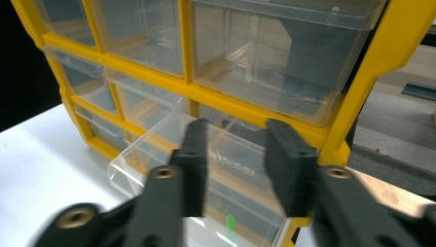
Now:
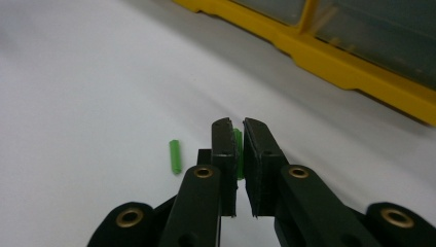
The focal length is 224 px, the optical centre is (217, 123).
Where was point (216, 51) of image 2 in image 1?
hidden
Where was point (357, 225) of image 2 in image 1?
on the gripper
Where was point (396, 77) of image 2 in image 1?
[247, 234]
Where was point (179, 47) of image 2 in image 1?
hidden
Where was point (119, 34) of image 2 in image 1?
[71, 204]
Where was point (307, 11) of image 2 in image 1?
hidden
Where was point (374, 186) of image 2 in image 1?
out of view
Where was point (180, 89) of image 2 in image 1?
out of view
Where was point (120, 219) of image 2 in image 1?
on the gripper
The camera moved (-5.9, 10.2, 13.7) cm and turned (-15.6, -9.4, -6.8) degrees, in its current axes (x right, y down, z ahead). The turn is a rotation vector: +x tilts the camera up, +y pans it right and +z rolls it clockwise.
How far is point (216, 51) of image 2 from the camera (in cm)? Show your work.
Same point in image 1: hidden, so can't triangulate
Estimated depth ≈ 23.0 cm
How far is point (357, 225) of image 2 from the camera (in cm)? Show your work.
Same point in image 1: it moves with the camera, so can't triangulate
Estimated depth ≈ 4.9 cm
